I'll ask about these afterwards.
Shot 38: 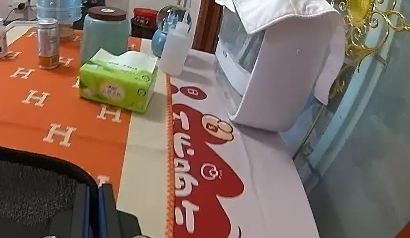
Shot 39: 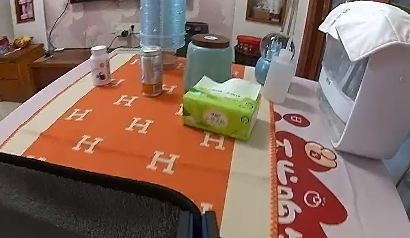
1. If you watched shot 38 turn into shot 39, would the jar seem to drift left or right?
Right.
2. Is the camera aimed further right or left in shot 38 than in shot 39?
Right.
